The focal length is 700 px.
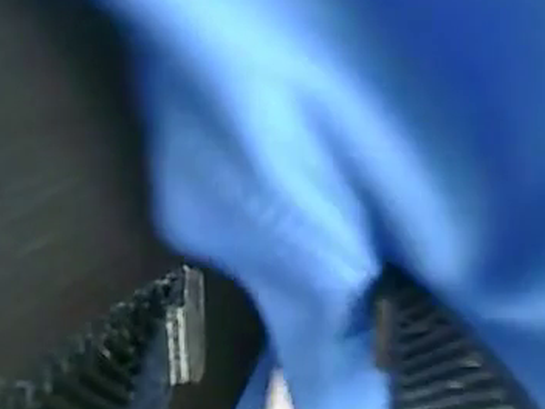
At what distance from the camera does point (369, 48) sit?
12.5 cm

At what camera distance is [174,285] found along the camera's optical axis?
124 mm

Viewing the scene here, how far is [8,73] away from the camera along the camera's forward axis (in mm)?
138

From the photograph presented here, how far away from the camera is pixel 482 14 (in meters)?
0.12

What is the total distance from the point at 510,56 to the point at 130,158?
0.250 ft

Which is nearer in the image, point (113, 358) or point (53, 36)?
point (113, 358)

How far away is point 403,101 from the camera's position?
0.423 feet

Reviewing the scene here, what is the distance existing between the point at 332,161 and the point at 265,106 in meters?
0.02

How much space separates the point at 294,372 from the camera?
14.9cm

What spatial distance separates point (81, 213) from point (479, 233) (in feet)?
0.27

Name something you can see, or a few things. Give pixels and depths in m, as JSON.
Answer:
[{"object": "blue shirt", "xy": [358, 166], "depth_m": 0.132}]

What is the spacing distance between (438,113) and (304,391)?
2.50 inches

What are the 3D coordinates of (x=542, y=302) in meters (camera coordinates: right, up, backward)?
(0.051, -0.018, -0.138)

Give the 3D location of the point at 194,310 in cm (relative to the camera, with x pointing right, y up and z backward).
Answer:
(-1.4, -1.9, -12.8)

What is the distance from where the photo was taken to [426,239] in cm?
13.6

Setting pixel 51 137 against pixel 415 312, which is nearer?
pixel 415 312

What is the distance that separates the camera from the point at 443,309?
0.388ft

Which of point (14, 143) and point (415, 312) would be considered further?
point (14, 143)
